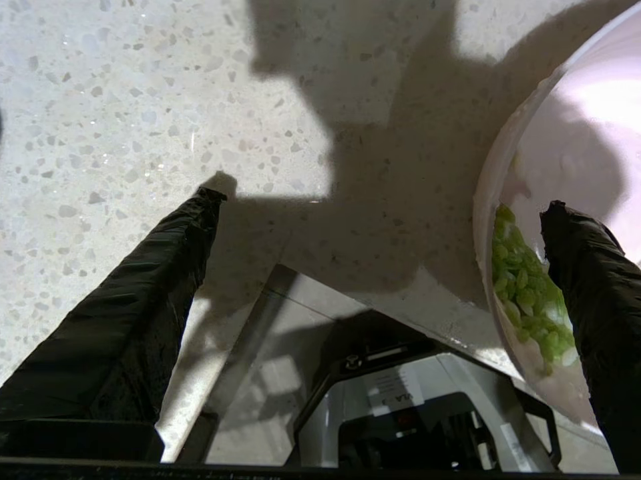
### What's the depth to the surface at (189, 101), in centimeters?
Estimated at 16 centimeters.

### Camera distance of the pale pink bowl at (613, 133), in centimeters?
That's 16 centimeters.

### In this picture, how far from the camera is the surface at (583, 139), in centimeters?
About 16 centimeters from the camera.

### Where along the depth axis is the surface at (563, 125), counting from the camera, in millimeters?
That's 159 millimeters.

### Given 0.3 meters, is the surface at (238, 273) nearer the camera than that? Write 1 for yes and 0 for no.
1

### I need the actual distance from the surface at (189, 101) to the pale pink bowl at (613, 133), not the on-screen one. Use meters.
I get 0.16 meters.

